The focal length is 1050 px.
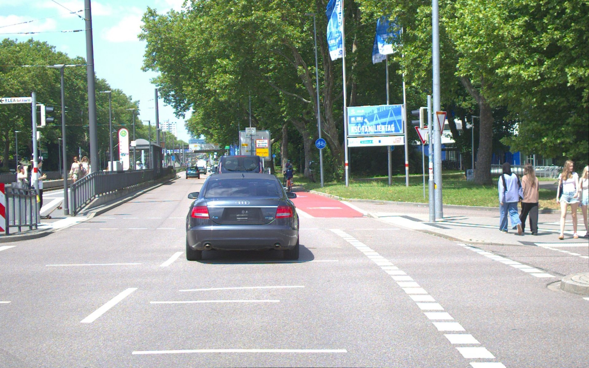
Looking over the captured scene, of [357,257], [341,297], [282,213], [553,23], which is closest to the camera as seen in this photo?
[341,297]

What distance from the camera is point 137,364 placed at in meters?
8.08

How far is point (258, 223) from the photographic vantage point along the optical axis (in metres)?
15.9

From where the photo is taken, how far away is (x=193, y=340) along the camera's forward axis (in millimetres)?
9047

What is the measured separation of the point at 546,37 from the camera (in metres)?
37.1

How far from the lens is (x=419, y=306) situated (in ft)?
37.7

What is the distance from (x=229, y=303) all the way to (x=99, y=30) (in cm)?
3340

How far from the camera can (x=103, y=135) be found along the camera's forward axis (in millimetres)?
43403

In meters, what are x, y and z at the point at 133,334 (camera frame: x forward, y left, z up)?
(9.53, 1.44, -1.38)

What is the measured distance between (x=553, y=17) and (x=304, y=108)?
1494 inches

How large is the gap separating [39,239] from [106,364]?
561 inches

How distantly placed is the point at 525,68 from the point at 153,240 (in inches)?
779

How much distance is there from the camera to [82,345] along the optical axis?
28.9 feet

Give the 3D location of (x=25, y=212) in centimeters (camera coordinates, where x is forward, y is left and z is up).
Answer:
(2325, 591, -70)

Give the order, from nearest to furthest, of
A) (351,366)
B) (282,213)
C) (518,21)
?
(351,366) → (282,213) → (518,21)

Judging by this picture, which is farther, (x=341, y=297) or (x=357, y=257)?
(x=357, y=257)

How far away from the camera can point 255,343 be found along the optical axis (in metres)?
8.99

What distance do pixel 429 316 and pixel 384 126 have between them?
45016 millimetres

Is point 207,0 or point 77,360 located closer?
point 77,360

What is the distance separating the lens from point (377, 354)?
8.48m

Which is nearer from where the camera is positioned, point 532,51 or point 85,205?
point 85,205

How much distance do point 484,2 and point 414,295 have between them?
28348mm

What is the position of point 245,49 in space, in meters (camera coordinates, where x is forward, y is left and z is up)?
(59.26, 2.66, 7.32)
